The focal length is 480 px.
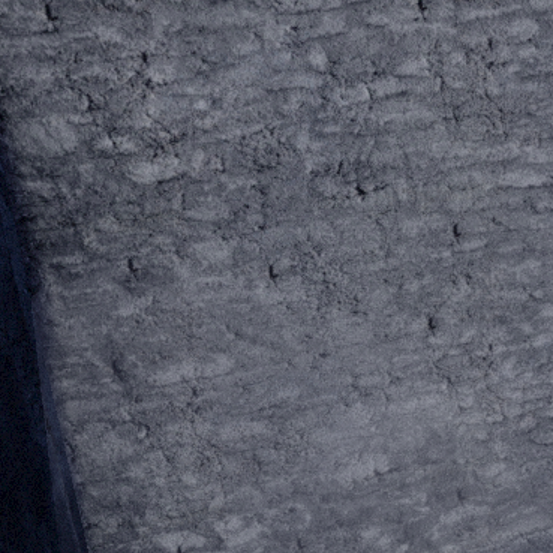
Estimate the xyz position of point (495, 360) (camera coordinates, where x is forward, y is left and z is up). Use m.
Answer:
(2.63, -1.26, -0.48)

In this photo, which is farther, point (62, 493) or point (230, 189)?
point (62, 493)

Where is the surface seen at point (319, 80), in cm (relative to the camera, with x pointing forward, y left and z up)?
(218, -21, 93)

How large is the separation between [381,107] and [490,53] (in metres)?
0.61

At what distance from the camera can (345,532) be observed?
289 cm

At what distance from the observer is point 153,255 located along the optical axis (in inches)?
94.0

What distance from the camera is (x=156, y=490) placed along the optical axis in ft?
8.99

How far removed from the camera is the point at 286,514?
283 centimetres

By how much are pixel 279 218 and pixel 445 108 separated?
0.99 metres

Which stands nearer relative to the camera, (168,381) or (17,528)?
(17,528)

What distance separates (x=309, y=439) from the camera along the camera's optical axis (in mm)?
2705

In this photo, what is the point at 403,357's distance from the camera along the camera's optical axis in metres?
2.59

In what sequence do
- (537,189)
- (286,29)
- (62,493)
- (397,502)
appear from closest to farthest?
(286,29) < (537,189) < (62,493) < (397,502)

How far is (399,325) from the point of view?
8.34 feet

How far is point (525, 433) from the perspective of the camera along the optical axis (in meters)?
2.77

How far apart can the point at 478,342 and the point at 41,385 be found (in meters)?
2.21

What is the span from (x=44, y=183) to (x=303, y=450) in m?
1.86

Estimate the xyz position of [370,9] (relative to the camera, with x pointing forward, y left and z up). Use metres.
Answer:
(2.10, -0.44, 1.24)

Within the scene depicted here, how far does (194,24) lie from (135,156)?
0.64 meters

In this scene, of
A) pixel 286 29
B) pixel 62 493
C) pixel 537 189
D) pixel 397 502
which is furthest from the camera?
pixel 397 502

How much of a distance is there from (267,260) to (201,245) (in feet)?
1.06

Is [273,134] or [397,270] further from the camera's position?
[397,270]

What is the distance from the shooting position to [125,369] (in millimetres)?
2543
